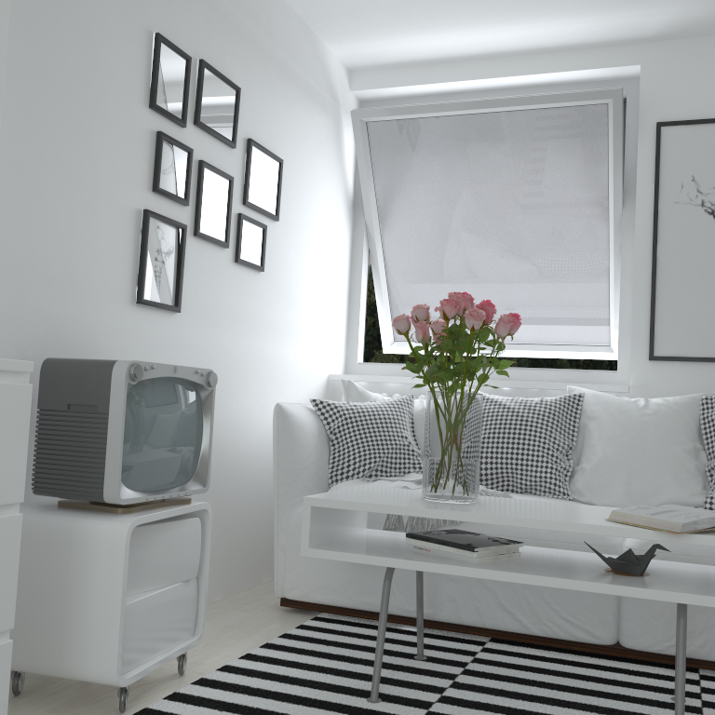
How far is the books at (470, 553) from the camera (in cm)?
230.5
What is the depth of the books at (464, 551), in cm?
230.0
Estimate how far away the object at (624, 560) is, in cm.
214.1
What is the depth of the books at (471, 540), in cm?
230.8
